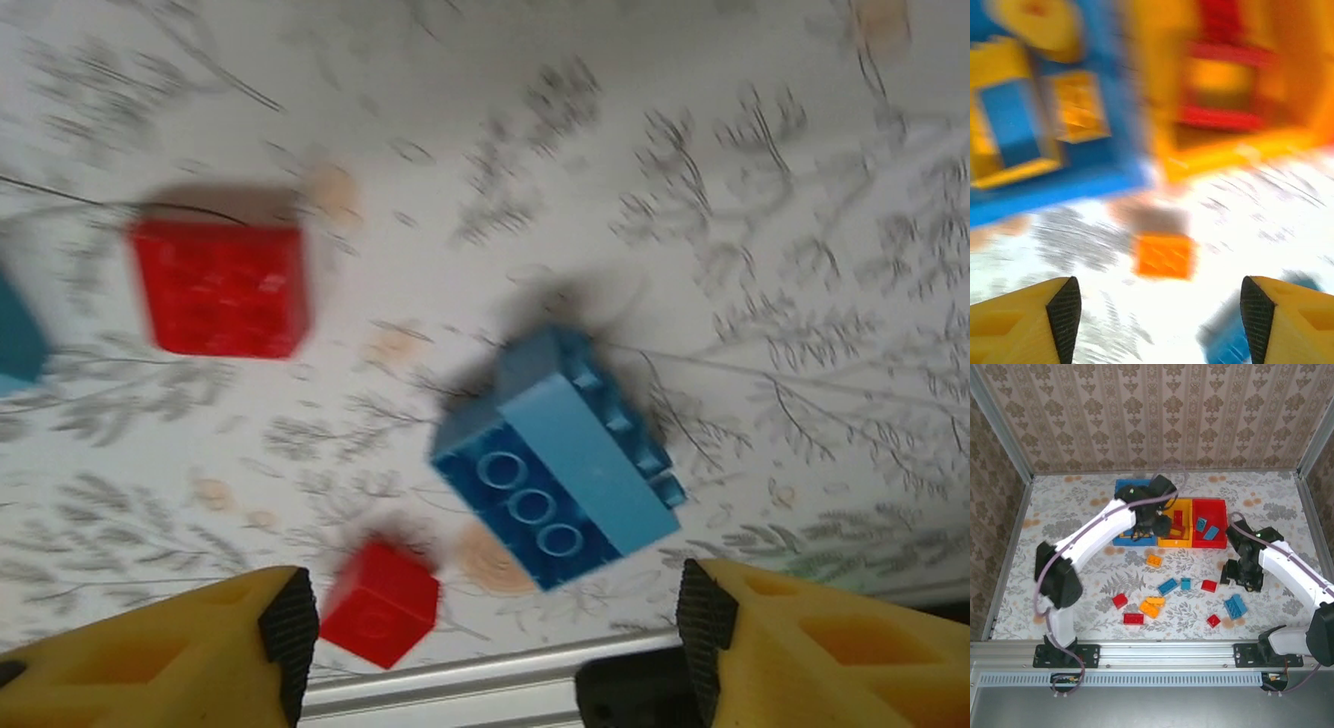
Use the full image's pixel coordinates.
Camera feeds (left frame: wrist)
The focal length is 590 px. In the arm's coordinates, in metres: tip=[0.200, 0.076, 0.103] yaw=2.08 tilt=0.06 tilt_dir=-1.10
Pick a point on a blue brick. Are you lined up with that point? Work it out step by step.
Blue brick: at (561, 470)
Where the gripper would land: (506, 398)
Error right in the image ≈ 0.015 m
Error up in the image ≈ -0.021 m
Image right, in the arm's axes = (cos(yaw), sin(yaw)) = (cos(2.08), sin(2.08)) = (-0.487, 0.873)
Image up, in the arm's axes = (-sin(yaw), cos(yaw)) = (-0.873, -0.487)
Move = error right × image right + error up × image up = 0.015 × (-0.487, 0.873) + (-0.021) × (-0.873, -0.487) = (0.011, 0.023) m
Target = tip + move = (0.200, 0.076) + (0.011, 0.023) = (0.211, 0.099) m
Distance to move = √(0.011² + 0.023²) = 0.025 m
Lined up (within 0.02 m)? 0.025 ≥ 0.02, so no
